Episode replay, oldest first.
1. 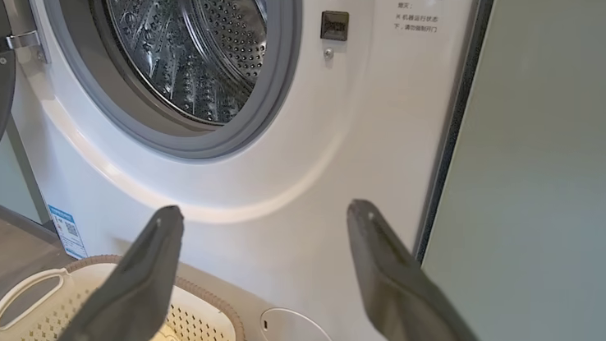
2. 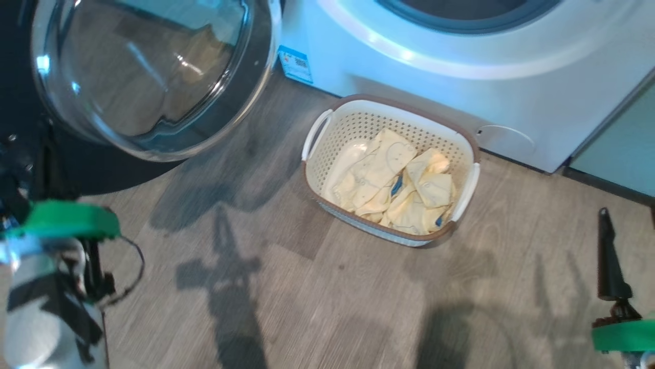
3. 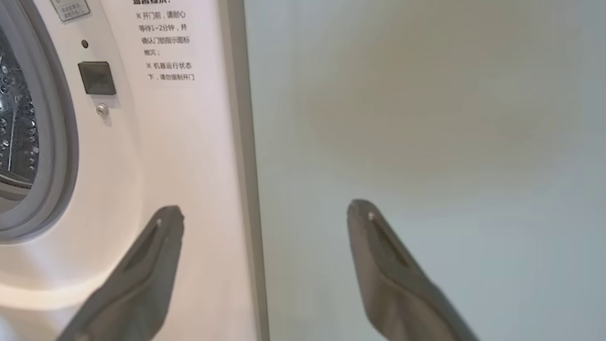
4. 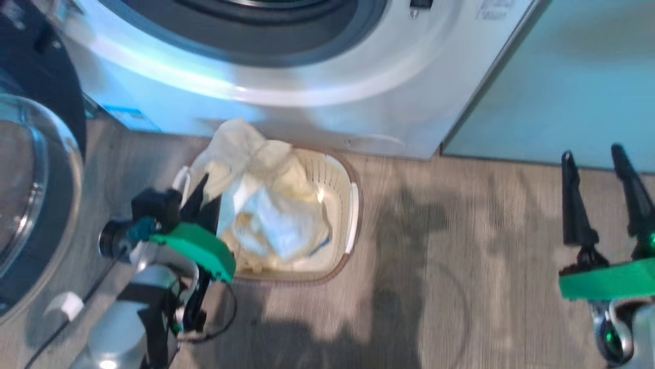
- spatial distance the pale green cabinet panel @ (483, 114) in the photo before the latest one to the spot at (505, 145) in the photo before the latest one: 0.022 metres.
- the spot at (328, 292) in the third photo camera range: 0.292 metres.
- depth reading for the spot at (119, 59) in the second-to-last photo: 0.238 metres.
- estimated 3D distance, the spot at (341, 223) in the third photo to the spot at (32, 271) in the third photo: 0.330 metres.
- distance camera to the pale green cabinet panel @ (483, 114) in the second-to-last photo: 0.207 metres.
